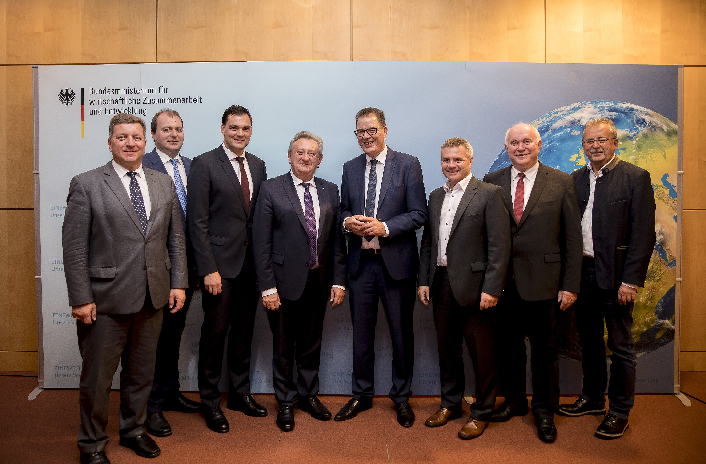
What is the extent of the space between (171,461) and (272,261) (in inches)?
55.2

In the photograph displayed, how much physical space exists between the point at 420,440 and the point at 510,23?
3.88 metres

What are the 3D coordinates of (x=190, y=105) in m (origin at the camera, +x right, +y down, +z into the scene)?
(-1.48, -1.16, 3.24)

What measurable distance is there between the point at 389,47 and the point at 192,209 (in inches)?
97.2

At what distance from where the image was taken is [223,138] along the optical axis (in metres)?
3.18

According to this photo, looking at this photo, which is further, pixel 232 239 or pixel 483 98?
pixel 483 98

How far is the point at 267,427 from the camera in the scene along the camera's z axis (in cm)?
262

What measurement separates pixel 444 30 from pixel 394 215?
2.16 meters

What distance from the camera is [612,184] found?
2600 millimetres

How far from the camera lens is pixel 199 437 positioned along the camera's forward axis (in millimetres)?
2514

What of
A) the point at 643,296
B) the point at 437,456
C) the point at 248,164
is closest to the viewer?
the point at 437,456

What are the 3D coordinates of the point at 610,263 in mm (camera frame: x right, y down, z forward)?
(1848, 223, 2547)

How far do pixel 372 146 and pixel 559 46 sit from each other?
8.10 feet

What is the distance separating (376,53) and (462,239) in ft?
7.20

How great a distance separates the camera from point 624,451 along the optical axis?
2377 millimetres

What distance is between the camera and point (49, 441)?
249 cm

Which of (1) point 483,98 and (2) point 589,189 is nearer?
(2) point 589,189

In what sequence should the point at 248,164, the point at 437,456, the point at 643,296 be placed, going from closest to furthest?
the point at 437,456
the point at 248,164
the point at 643,296

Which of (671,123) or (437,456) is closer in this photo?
(437,456)

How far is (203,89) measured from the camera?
3232 millimetres

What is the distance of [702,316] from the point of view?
370 cm

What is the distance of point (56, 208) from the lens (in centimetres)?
326

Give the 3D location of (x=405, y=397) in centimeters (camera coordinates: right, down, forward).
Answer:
(41, 127, 273)
